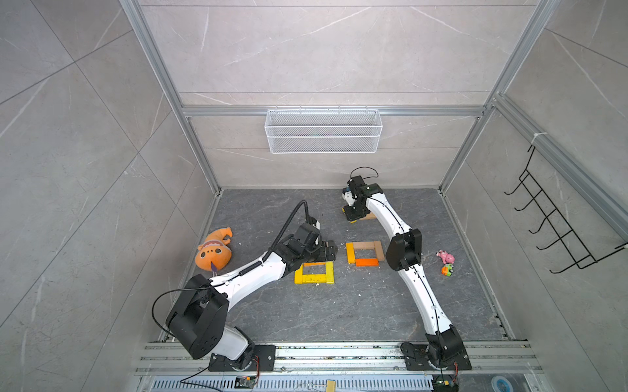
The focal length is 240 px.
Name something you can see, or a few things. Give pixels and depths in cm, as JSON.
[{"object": "orange-yellow block", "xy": [351, 253], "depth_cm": 98.4}, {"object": "orange block", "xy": [365, 262], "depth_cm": 96.6}, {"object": "orange plush toy", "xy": [214, 255], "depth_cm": 88.4}]
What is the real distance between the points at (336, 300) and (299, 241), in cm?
34.4
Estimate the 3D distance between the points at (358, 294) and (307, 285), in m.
0.19
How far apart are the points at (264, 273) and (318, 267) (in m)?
0.44
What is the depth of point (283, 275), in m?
0.61
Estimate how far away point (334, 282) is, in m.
0.91
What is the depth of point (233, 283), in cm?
48.0
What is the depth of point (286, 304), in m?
0.86
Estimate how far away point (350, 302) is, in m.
0.87
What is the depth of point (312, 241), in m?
0.68
